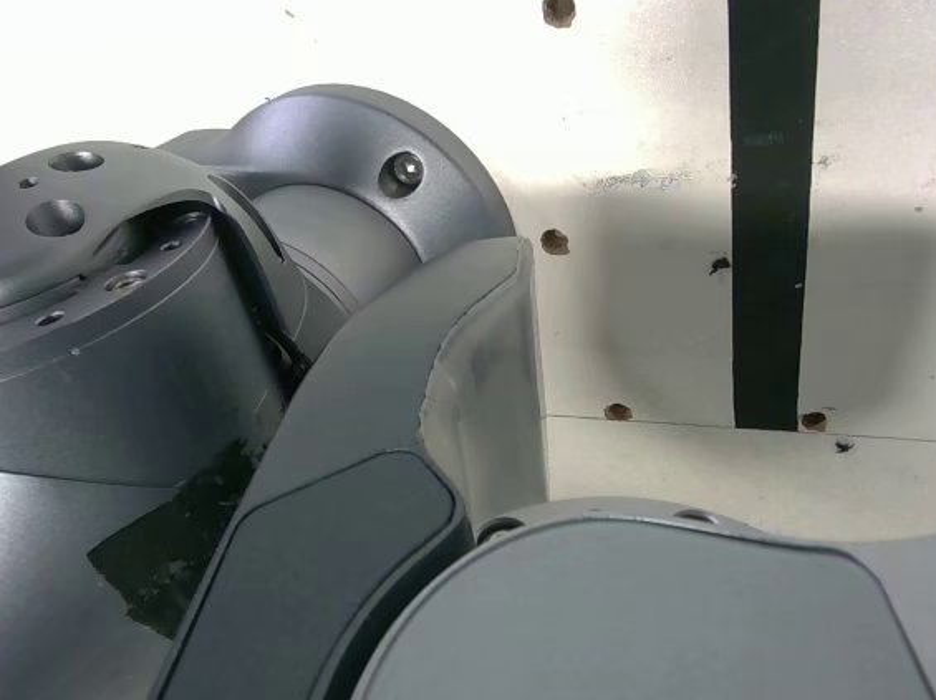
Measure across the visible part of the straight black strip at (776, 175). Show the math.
Actual span ≈ 2.0 cm
Edges: (731, 175), (810, 175)
Apparent span = 810 - 731 = 79 px
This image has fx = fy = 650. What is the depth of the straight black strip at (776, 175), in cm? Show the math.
Distance = focal length · actual span / apparent span = 650 · 2.0 / 79 = 16.5 cm
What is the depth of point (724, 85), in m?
0.161
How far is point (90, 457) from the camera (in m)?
0.097
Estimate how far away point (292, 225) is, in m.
0.168
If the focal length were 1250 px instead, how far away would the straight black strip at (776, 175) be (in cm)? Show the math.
Distance = focal length · actual span / apparent span = 1250 · 2.0 / 79 = 31.6 cm
